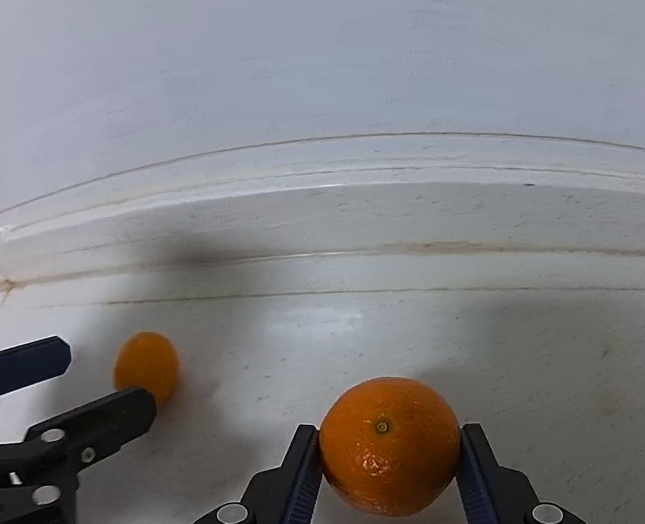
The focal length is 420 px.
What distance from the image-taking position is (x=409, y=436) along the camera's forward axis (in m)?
0.095

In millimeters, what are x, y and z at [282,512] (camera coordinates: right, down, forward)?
(-10, 51, 76)

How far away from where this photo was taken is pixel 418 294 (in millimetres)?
201

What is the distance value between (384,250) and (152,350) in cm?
12.9

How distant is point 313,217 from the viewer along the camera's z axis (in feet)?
0.714

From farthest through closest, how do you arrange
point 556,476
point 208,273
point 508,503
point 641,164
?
point 208,273, point 641,164, point 556,476, point 508,503

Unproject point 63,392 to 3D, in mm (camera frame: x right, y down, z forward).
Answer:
(-148, 65, 193)

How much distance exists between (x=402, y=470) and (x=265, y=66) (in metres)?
0.175

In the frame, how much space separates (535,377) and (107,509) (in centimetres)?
19.6

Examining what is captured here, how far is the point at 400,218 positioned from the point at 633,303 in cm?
13.2

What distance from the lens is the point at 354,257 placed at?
8.91 inches

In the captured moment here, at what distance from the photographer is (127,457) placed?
15.9 cm

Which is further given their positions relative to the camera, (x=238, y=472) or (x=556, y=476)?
(x=238, y=472)

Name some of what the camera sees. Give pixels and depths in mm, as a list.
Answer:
- large orange [390, 445]: 94 mm
- white speckled countertop [619, 400]: 136 mm

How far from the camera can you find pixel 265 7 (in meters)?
0.160

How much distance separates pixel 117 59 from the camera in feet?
0.588

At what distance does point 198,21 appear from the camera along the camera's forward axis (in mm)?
166

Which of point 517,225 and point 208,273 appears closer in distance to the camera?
point 517,225
